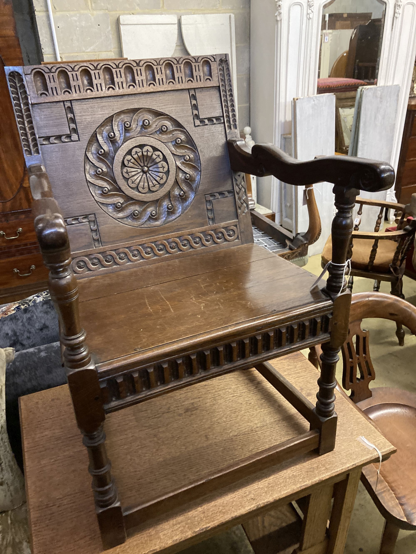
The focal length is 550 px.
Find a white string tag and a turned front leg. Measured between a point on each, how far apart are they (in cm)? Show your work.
White string tag: at (378, 452), depth ≈ 129.7 cm
Turned front leg: at (337, 315), depth ≈ 121.5 cm
Gap across the image ≈ 35.0 cm
Depth gap = 129.7 − 121.5 = 8.2 cm
Total distance = √(gap across the image² + depth gap²) = √(35.0² + 8.2²) = 35.9 cm
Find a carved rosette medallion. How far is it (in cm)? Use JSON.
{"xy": [142, 168], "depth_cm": 145.8}
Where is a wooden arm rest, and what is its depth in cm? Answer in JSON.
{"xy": [311, 168], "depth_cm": 120.5}
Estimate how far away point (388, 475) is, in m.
1.505
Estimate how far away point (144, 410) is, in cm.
146.2
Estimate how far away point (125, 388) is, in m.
1.060
